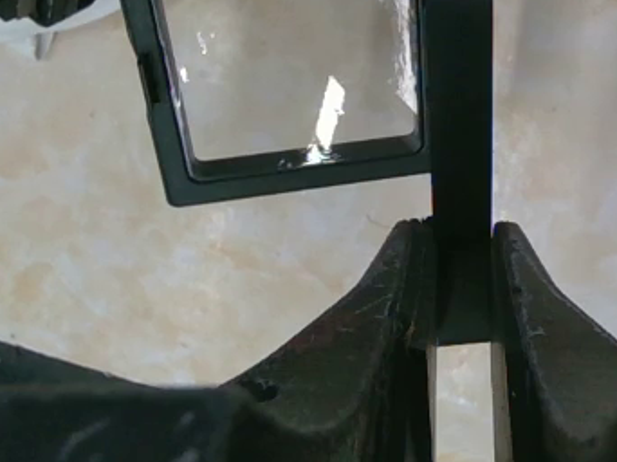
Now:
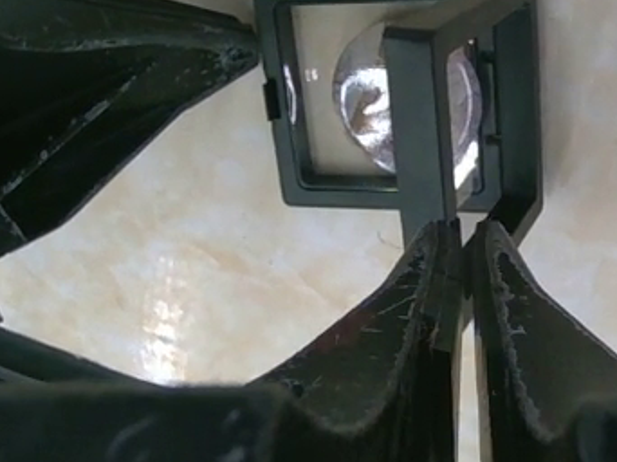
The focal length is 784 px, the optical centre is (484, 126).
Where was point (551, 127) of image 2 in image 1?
[501, 103]
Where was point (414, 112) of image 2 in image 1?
moved
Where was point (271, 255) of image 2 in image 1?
[279, 248]
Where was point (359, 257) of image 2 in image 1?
[354, 240]
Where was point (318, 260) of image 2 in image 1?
[319, 248]
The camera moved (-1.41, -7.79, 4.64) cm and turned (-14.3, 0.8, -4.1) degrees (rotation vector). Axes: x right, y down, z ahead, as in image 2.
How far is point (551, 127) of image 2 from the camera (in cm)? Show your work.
Same point in image 1: (501, 103)
Lens distortion: small
Without the rotation = (501, 103) rotated by (14.3, -0.8, 4.1) degrees = (499, -97)
Parallax in y = -97 - 127 = -224 px
Pixels from centre = -97 - 126 = -223 px
Depth = (focal length * move down - pixels from centre * move ahead) / parallax = (784 * (-7.79) - (-223) * 4.64) / (-224) = (-6107.36 - (-1034.72)) / (-224) = -5072.64 / (-224) = 22.6 cm
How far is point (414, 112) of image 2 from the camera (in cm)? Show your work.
Same point in image 1: it moved, so can't triangulate
Depth ≈ 15.5 cm
